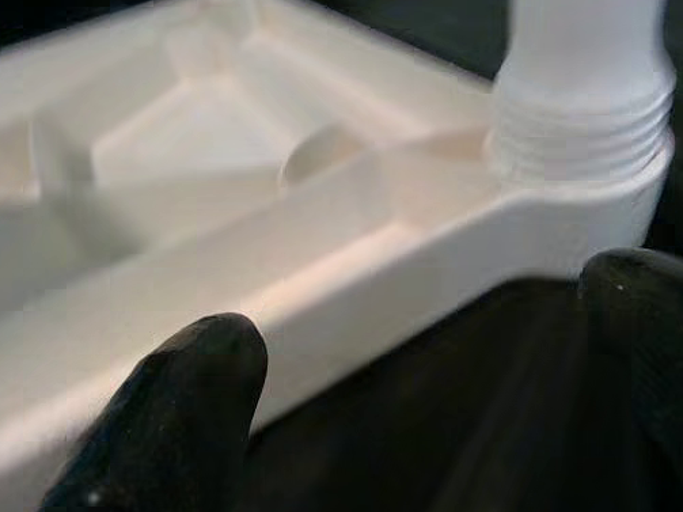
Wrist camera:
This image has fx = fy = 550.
Please tell me whether the point at (425, 364) or the point at (680, 416) is farther from the camera.
Answer:
the point at (425, 364)
Is the separation between the point at (623, 254) and the camera under 6.3 centimeters?
Answer:
no
Which one is less deep in the scene, the point at (471, 334) or the point at (626, 281)?
Answer:
the point at (626, 281)
camera to the point at (629, 323) distance pls
Answer:
roughly 8.4 centimeters
Is distance camera to the point at (629, 251) smaller than 6 centimeters?
Answer:
no
How far do you reckon the point at (626, 281) is from the point at (471, 334)?
Answer:
roughly 10.1 centimeters
What is the direct line distance between the point at (623, 254) and the point at (425, 364)?
Answer:
roughly 10.0 centimeters
